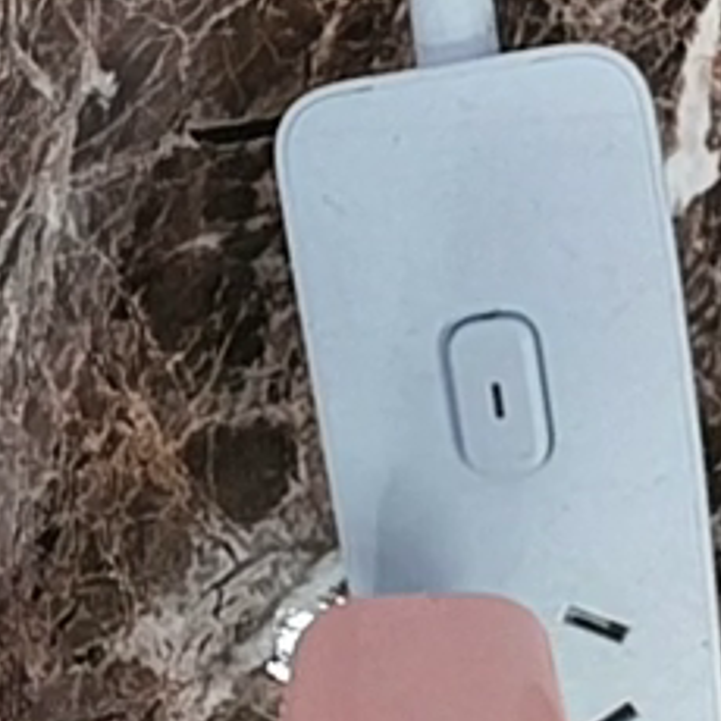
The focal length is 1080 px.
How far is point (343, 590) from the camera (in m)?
0.157
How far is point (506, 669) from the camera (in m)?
0.096
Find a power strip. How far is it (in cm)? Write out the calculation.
Pixel: (474, 205)
Opposite edges: (350, 572), (707, 518)
Span in the image = √((707 − 350)² + (572 − 518)²) = 361 px
True span ≈ 4.2 cm
Depth = focal length × true span / span in the image = 1080 × 4.2 / 361 = 12.6 cm
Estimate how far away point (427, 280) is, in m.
0.121
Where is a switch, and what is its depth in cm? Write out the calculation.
Pixel: (490, 349)
Opposite edges: (487, 315), (510, 476)
Span in the image = √((510 − 487)² + (476 − 315)²) = 163 px
True span ≈ 1.9 cm
Depth = focal length × true span / span in the image = 1080 × 1.9 / 163 = 12.6 cm
